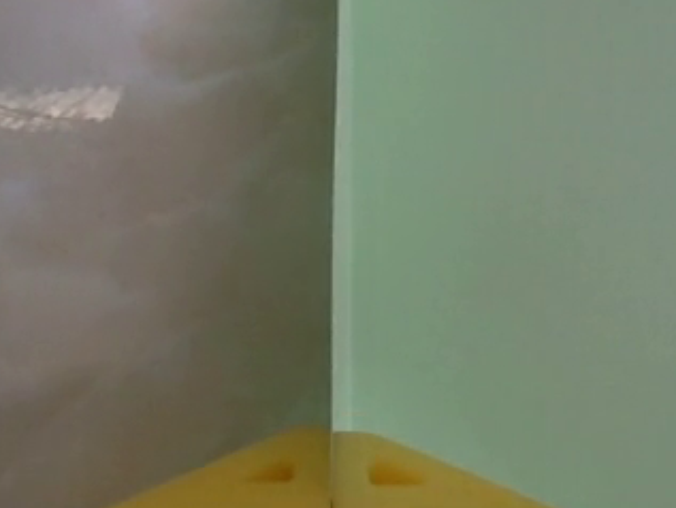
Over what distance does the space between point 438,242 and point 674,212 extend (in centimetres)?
4.4

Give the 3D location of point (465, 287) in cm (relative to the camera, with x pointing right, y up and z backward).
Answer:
(1.9, -0.5, -12.5)

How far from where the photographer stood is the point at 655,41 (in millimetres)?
135

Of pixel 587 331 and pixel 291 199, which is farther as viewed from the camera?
pixel 587 331

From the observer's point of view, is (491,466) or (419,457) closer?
(419,457)

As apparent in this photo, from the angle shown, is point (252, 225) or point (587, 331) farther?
point (587, 331)

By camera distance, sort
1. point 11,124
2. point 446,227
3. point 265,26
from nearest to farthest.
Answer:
1. point 11,124
2. point 265,26
3. point 446,227

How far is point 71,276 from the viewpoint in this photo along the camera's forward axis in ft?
0.286

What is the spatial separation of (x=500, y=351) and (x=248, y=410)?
0.134 feet

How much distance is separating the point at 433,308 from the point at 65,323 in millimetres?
55

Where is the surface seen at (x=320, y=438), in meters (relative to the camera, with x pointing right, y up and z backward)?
(-0.002, -0.019, -0.090)

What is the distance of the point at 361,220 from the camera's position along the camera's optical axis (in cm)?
11.8

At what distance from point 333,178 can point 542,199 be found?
36 millimetres

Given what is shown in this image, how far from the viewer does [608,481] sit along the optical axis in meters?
0.136

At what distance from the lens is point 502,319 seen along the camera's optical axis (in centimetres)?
12.8

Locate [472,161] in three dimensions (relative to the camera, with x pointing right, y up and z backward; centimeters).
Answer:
(2.0, 1.4, -12.4)

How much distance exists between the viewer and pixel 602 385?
0.442 ft

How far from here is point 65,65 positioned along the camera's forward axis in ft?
0.269

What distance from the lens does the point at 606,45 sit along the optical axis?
0.132 metres

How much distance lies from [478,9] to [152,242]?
6.1cm

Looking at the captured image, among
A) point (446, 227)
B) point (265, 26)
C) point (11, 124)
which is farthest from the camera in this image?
point (446, 227)

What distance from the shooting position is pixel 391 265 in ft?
0.395

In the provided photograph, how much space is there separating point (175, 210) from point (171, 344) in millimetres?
16
